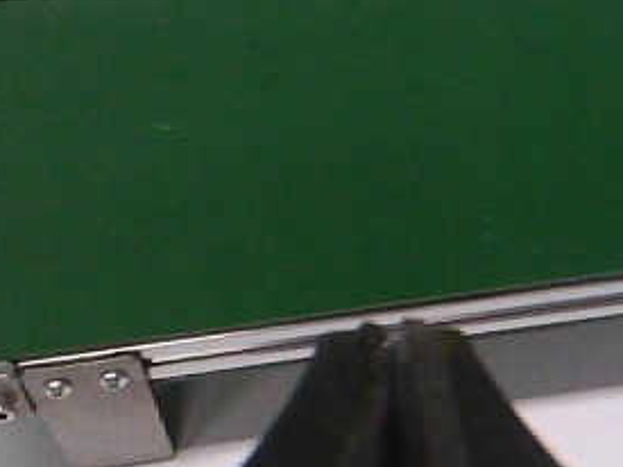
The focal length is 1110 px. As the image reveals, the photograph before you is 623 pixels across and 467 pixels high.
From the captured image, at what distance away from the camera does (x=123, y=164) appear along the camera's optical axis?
362 millimetres

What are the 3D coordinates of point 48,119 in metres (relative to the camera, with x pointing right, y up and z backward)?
(-0.087, 0.038, -0.376)

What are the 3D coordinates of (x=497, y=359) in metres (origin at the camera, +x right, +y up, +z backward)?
(0.065, -0.044, -0.391)

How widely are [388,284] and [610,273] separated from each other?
2.57 inches

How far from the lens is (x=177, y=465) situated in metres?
0.379

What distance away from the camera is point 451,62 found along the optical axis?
378 mm

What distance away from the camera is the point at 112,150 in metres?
0.366

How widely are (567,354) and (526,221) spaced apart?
7.4 centimetres

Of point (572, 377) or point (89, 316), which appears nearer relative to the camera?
point (89, 316)

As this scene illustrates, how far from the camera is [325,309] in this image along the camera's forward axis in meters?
0.326

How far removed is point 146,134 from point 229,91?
0.105ft

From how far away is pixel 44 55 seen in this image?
1.291 feet

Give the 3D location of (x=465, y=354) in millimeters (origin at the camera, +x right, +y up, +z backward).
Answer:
(14, -11, -104)

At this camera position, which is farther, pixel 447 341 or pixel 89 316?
pixel 89 316

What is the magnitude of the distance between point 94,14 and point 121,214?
9.2 centimetres

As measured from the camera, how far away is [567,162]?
1.146ft

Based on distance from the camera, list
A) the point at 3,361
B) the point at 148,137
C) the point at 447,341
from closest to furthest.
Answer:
the point at 447,341 < the point at 3,361 < the point at 148,137

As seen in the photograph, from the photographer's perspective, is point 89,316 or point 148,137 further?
point 148,137

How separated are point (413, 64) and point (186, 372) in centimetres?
12.9

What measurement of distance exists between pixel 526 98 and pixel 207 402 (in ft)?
0.492

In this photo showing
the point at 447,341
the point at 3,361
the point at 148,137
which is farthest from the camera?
the point at 148,137

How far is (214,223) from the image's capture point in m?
0.346

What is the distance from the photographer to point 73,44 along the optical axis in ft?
1.297
